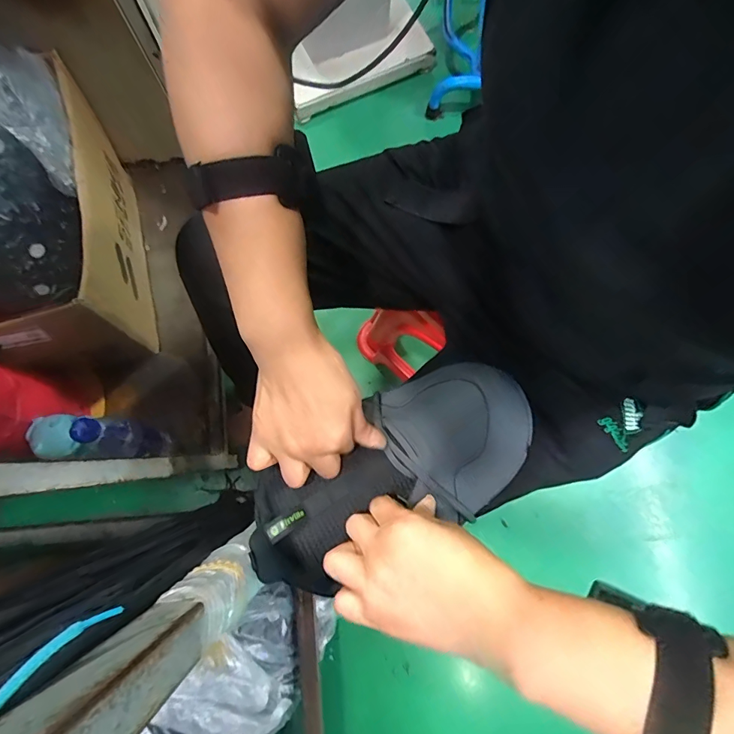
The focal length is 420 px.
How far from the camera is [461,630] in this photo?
247 millimetres

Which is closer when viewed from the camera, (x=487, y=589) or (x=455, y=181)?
(x=487, y=589)

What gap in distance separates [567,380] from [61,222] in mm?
666

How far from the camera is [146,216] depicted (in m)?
0.777

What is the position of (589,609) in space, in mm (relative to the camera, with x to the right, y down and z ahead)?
(118, 129, 232)

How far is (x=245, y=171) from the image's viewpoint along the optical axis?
9.48 inches

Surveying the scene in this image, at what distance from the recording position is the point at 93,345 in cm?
64.1

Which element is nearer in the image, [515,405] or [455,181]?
[515,405]

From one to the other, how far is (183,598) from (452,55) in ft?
4.074

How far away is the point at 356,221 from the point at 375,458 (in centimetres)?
24.5

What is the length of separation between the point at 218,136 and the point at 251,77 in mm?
35

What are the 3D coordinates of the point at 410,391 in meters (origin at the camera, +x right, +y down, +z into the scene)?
(0.042, 0.024, 0.419)

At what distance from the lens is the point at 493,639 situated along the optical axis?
23.8 cm

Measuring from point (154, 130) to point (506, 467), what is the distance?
32.77 inches

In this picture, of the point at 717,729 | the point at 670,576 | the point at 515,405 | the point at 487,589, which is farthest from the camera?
the point at 670,576

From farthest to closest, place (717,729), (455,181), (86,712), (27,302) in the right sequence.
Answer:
1. (27,302)
2. (455,181)
3. (717,729)
4. (86,712)

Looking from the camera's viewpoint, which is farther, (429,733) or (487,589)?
(429,733)

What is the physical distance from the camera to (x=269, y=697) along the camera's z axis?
23.92 inches

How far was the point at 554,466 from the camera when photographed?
1.284 feet

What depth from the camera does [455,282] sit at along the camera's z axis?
0.431m

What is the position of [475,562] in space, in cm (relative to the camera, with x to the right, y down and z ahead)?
(6.7, 12.0, 26.5)

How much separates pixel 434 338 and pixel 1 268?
0.591 metres

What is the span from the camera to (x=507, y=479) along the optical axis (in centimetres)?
37.8
